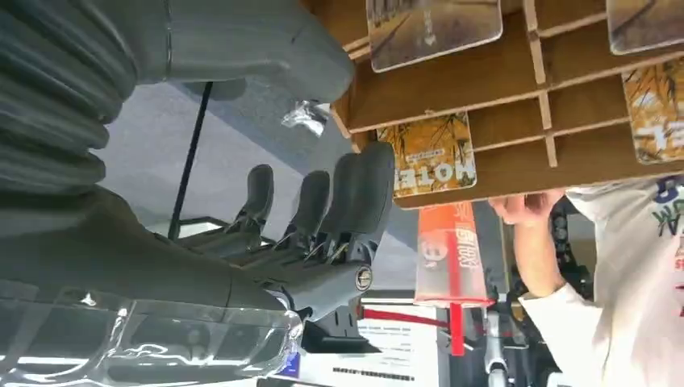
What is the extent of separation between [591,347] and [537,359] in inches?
56.20

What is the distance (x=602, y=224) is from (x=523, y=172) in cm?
79.9

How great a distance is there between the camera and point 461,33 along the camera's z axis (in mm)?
144

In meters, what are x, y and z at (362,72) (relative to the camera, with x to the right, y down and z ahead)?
(0.012, -0.075, 0.211)

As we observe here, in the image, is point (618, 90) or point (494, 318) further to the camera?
point (494, 318)

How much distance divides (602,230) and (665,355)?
0.288 m

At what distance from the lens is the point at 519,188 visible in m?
0.201

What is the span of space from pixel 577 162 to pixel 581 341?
658 millimetres

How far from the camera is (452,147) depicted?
0.197 meters

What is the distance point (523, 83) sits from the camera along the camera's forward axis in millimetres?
168

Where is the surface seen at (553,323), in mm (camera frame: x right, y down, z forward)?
(423, 256, 693)

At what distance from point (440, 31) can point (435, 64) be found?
4.7 centimetres

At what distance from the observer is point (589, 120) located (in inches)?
6.72

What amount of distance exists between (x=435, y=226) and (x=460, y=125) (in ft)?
0.828

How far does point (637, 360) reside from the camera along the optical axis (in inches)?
24.48

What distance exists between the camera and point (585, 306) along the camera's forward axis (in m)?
0.673

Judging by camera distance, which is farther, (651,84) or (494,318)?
(494,318)

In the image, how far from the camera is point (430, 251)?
1.399 feet

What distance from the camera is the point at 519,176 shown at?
20.3 centimetres

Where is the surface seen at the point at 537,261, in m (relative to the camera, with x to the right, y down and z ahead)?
(0.339, 0.114, 0.604)
